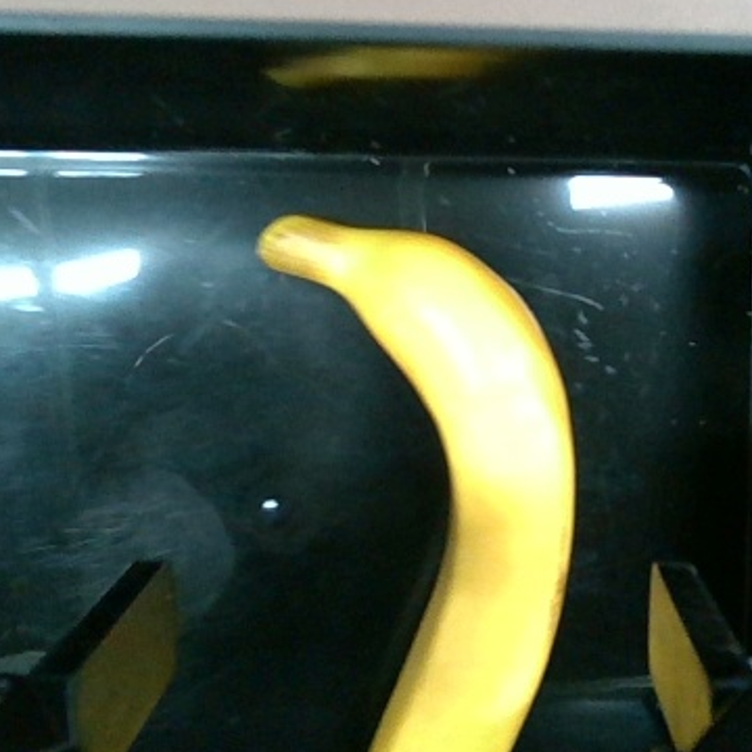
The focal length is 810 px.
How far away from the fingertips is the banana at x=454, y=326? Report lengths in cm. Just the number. 7.5
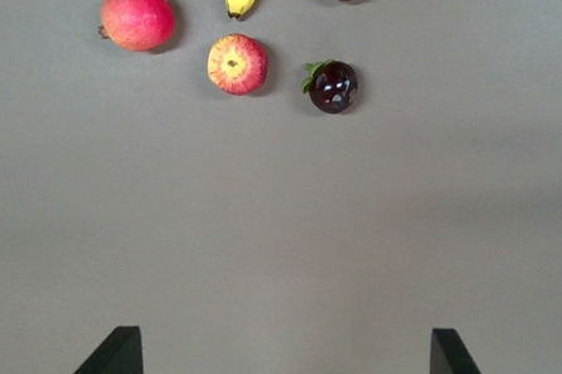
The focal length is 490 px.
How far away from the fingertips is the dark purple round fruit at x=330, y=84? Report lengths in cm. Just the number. 42.6
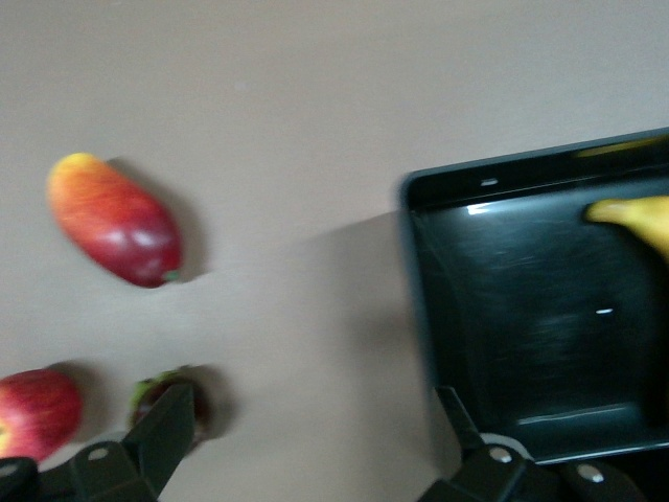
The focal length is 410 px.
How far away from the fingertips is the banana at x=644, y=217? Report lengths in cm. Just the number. 28.3
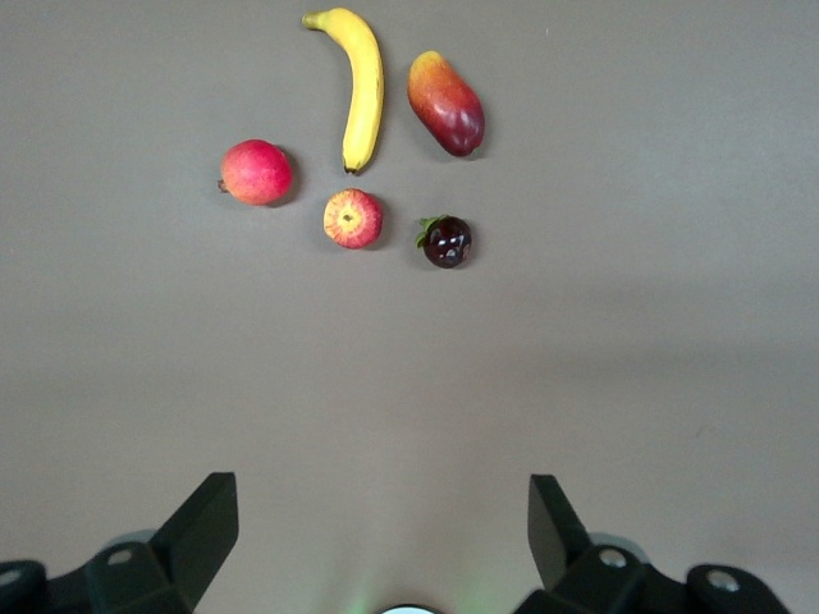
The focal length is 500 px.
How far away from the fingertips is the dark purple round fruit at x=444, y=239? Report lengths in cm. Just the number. 43.3
